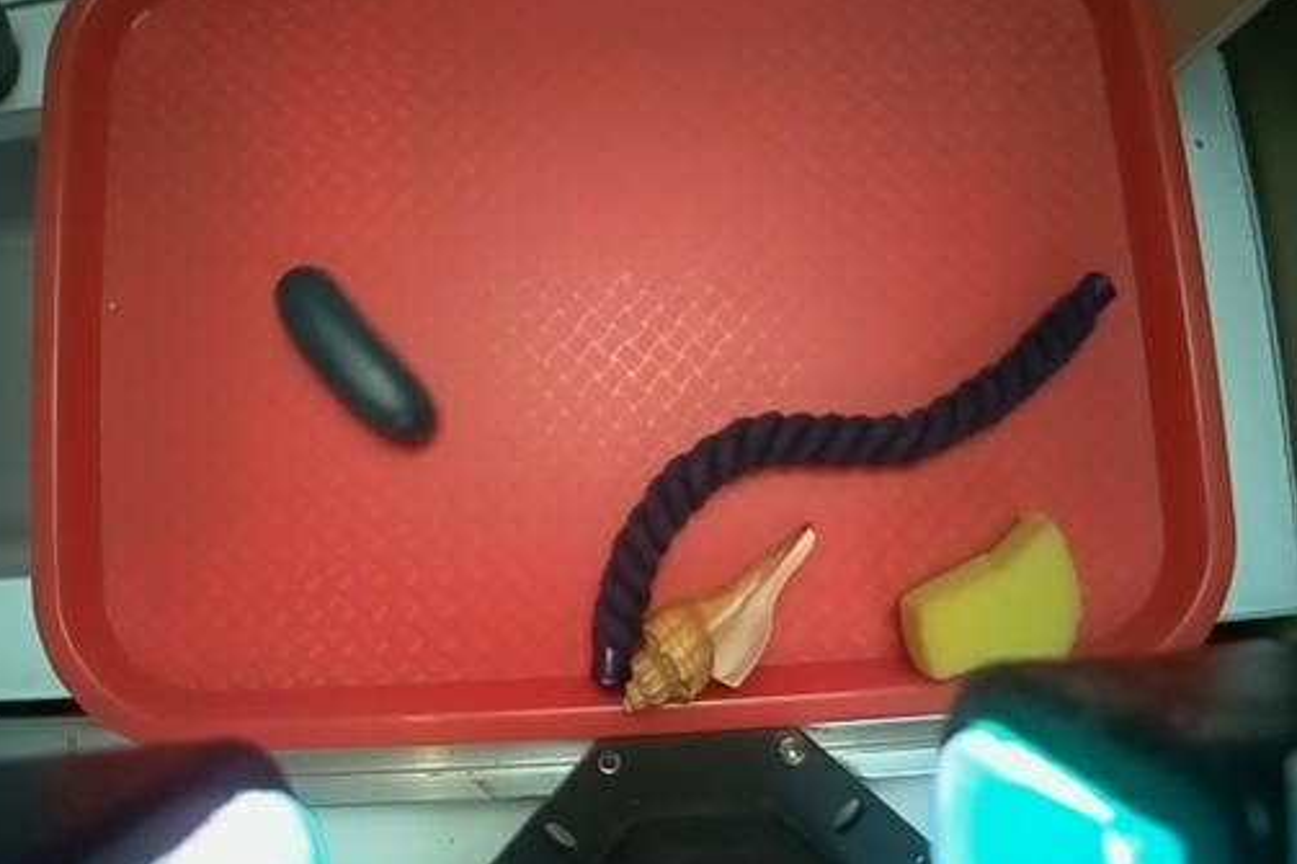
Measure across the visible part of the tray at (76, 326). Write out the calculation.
Physical size ≈ 40.8 cm
Opposite edges: (34, 347), (1199, 274)
Size in pixels = sqrt((1199 - 34)^2 + (347 - 274)^2) = 1167 px
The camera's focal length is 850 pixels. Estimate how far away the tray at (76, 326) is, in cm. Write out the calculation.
Depth = focal length * physical size / size in pixels = 850 * 40.8 / 1167 = 29.7 cm
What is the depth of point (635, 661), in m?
0.273
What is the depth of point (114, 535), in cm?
29.0
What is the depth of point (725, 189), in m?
0.305
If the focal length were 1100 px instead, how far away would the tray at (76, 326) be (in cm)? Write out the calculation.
Depth = focal length * physical size / size in pixels = 1100 * 40.8 / 1167 = 38.5 cm
